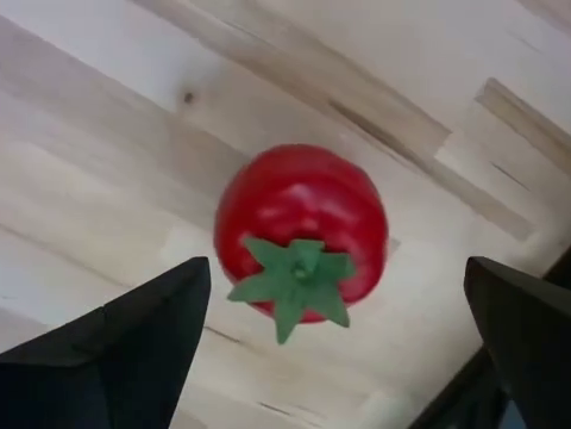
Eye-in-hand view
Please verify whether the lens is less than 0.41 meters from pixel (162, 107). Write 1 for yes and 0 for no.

1

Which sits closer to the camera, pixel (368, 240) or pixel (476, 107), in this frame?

pixel (368, 240)

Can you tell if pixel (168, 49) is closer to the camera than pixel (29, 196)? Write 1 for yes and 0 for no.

1

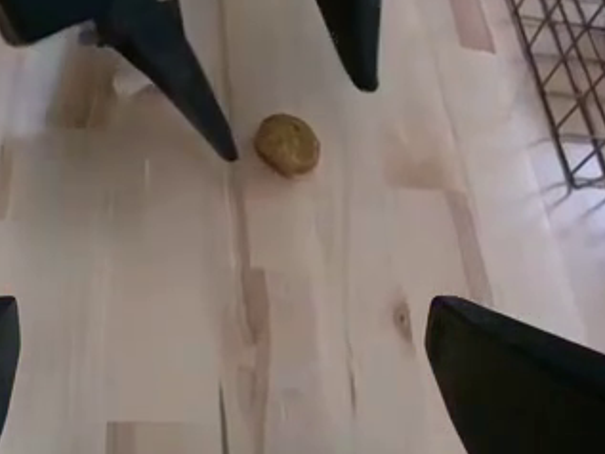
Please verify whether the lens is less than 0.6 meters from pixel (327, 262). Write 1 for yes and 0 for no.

1

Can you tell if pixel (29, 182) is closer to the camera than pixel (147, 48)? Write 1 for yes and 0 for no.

0

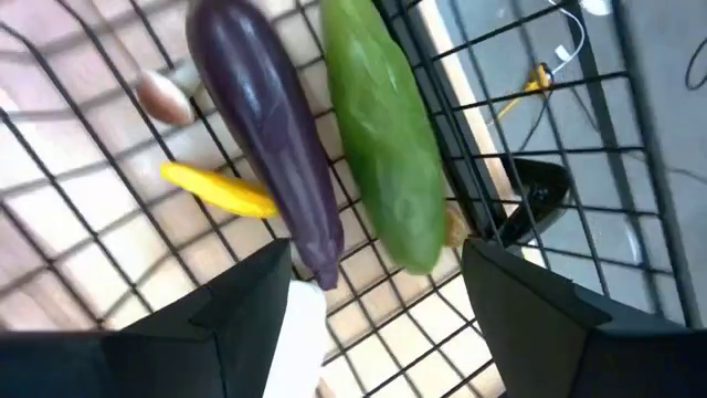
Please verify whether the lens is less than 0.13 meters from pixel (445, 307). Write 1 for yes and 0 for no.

0

